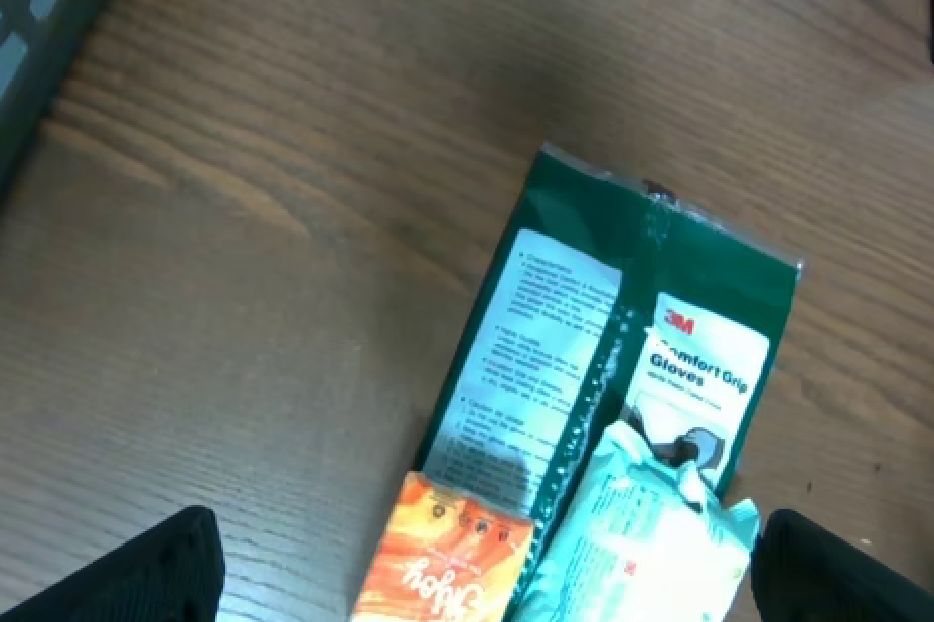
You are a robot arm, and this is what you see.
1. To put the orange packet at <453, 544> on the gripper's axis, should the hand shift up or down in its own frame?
Down
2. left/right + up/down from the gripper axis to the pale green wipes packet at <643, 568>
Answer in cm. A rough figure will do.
6 cm right, 12 cm down
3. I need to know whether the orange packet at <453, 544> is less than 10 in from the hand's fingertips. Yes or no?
Yes
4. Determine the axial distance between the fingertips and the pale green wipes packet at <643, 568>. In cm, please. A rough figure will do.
11 cm
